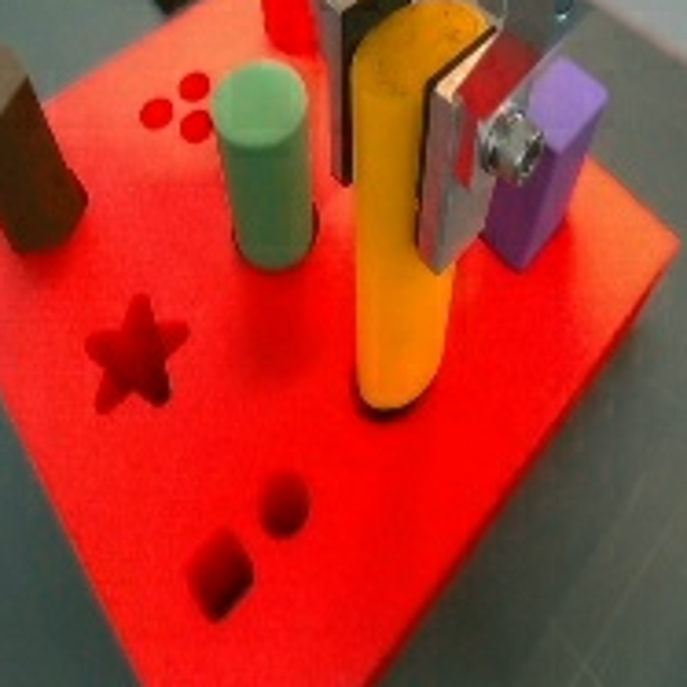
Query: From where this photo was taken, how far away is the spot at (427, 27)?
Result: 13.3 centimetres
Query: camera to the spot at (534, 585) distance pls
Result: 22.8 centimetres
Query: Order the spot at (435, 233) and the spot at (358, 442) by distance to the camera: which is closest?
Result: the spot at (435, 233)
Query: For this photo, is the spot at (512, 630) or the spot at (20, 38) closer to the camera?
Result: the spot at (512, 630)
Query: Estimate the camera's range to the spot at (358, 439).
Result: 20.0 centimetres
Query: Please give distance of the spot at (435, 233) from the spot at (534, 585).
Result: 14.0 centimetres
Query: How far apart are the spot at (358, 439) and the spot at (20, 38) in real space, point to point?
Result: 30.9 centimetres
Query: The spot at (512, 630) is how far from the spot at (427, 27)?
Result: 17.1 centimetres
